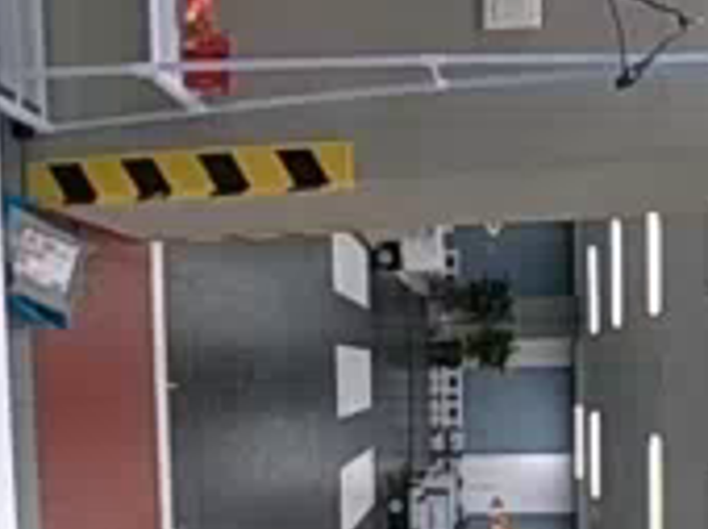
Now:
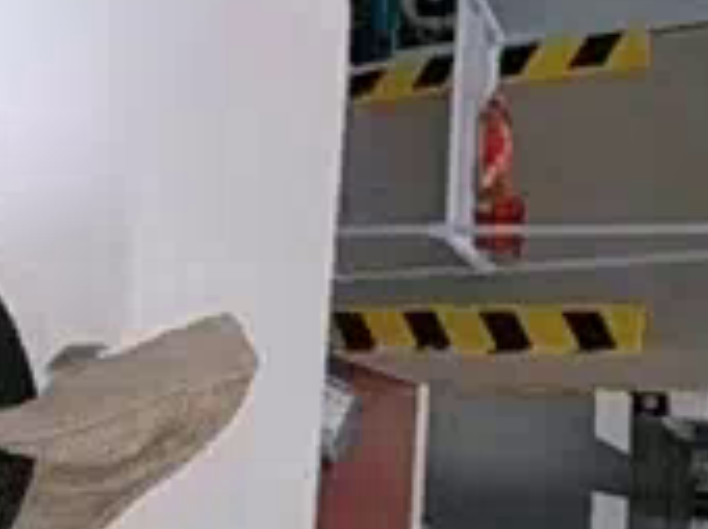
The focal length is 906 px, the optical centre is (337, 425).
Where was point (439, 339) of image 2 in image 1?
[160, 187]
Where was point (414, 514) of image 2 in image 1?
[158, 372]
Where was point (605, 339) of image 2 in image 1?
[319, 176]
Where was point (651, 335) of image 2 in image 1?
[361, 170]
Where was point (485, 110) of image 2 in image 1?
out of view
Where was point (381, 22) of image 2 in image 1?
out of view
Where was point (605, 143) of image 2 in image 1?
out of view
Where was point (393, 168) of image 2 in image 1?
[94, 8]
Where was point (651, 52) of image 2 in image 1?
out of view
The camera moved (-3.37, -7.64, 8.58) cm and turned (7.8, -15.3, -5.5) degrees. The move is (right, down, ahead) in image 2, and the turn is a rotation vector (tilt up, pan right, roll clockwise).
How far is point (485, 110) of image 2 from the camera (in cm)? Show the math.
In image 1: out of view, so can't triangulate
Depth: about 187.4 cm
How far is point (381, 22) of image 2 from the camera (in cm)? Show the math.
In image 1: out of view, so can't triangulate
Depth: about 226.9 cm
